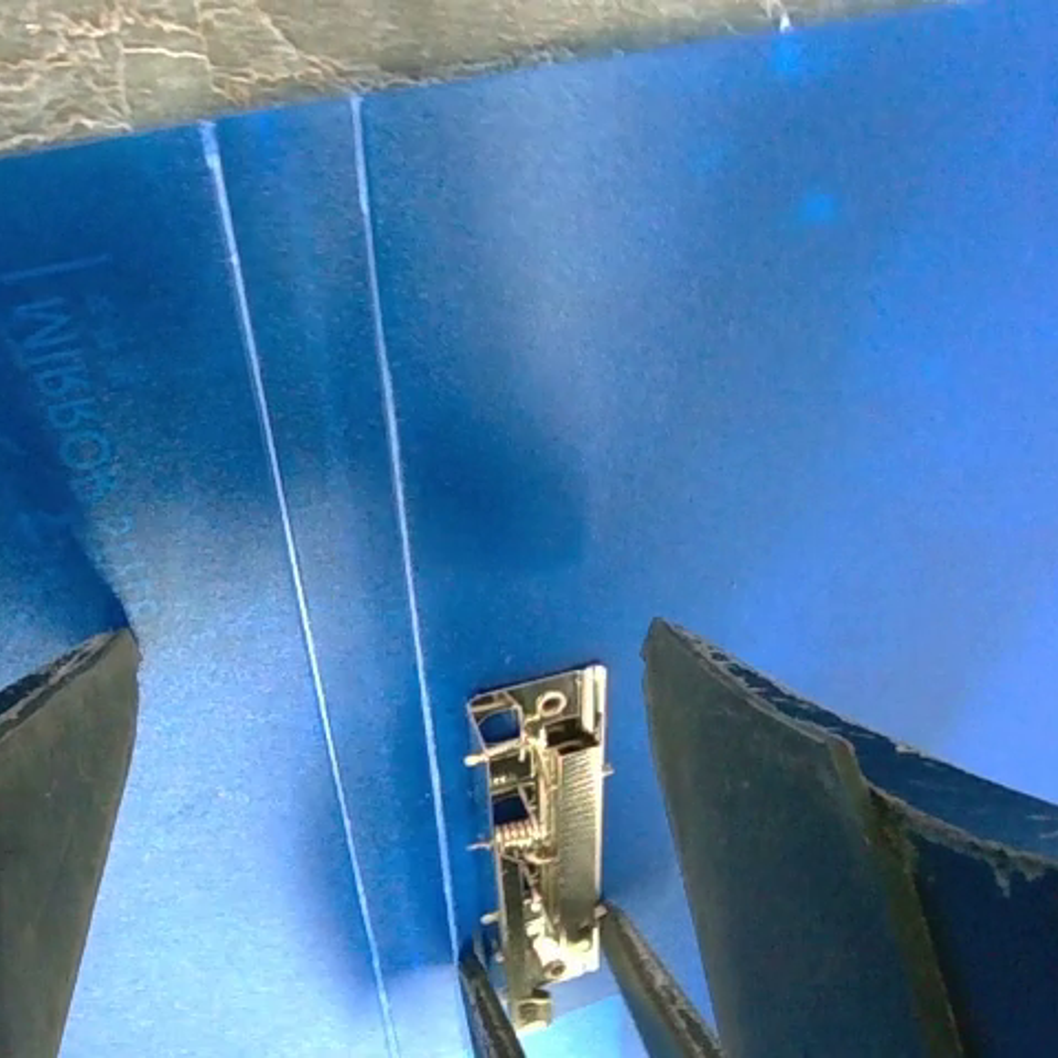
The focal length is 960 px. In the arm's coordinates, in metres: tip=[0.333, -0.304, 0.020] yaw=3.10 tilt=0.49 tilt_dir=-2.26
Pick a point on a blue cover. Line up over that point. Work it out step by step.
Blue cover: pixel (776, 340)
Spot straight below the gripper: (363, 609)
Gap right in the image ≈ 0.071 m
Gap up in the image ≈ 0.040 m
Image right, in the arm's axes = (cos(yaw), sin(yaw)) = (cos(3.10), sin(3.10)) = (-0.999, 0.042)
Image up, in the arm's axes = (-sin(yaw), cos(yaw)) = (-0.042, -0.999)
Move = gap right * image right + gap up * image up = 0.071 * (-0.999, 0.042) + 0.040 * (-0.042, -0.999) = (-0.073, -0.037) m
New position = tip + move = (0.333, -0.304) + (-0.073, -0.037) = (0.260, -0.341) m
Distance to move = sqrt((-0.073)^2 + (-0.037)^2) = 0.082 m
Lined up before the move (within 0.02 m)? 0.082 >= 0.02, so no
